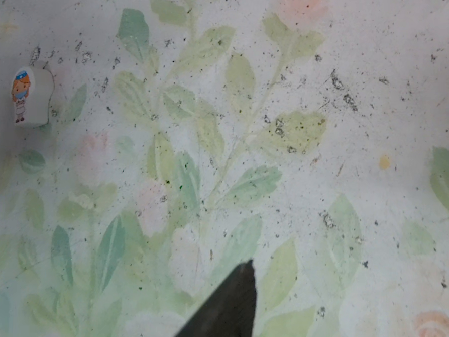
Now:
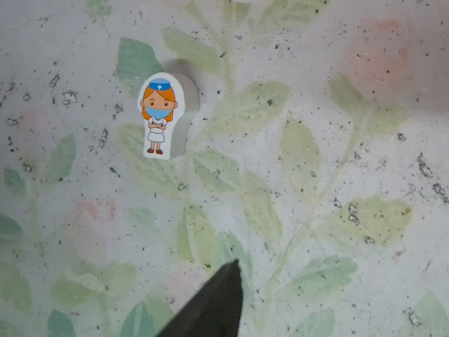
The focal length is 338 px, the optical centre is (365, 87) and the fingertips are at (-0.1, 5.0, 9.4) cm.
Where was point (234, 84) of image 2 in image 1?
[195, 32]
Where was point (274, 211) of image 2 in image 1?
[218, 130]
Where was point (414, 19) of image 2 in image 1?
out of view
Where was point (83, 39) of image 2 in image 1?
[100, 13]
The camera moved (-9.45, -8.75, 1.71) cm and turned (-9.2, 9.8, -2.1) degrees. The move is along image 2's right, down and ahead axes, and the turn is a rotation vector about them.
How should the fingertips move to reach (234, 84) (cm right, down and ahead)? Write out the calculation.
Match in image 1: (195, 32)
Lens distortion: small
Corrected for the turn = (195, 32) rotated by (9.2, -9.8, 2.1) degrees = (108, -44)
Parallax in y = -44 - 84 = -128 px
Pixels from centre = -44 - 87 = -131 px
Depth = (focal length · move down - pixels from centre · move ahead) / parallax = (338 · (-8.75) - (-131) · 1.71) / (-128) = (-2957.5 - (-224.01)) / (-128) = -2733.49 / (-128) = 21.4 cm
Right of the camera = (x - centre x) · depth / focal length = (234 - 365) · 21.4 / 338 = -8.3 cm
Down from the camera = (y - centre y) · depth / focal length = (84 - 87) · 21.4 / 338 = -0.2 cm
From the fingertips = (right, down, depth) - fingertips = (-8.3, -0.2, 21.4) - (-0.1, 5.0, 9.4) = (-8.2, -5.2, 12.0) cm
Would the fingertips close on that exact spot? no
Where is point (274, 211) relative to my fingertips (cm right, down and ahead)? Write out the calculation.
Match in image 1: (218, 130)
Lens distortion: small
Corrected for the turn = (218, 130) rotated by (9.2, -9.8, 2.1) degrees = (144, 70)
Parallax in y = 70 - 211 = -141 px
Pixels from centre = 70 - 87 = -17 px
Depth = (focal length · move down - pixels from centre · move ahead) / parallax = (338 · (-8.75) - (-17) · 1.71) / (-141) = (-2957.5 - (-29.07)) / (-141) = -2928.43 / (-141) = 20.8 cm
Right of the camera ≈ -5.6 cm
Down from the camera ≈ 7.0 cm
From the fingertips = (right, down, depth) - fingertips = (-5.6, 7.0, 20.8) - (-0.1, 5.0, 9.4) = (-5.5, 2.0, 11.4) cm
Would the fingertips close on that exact spot? no
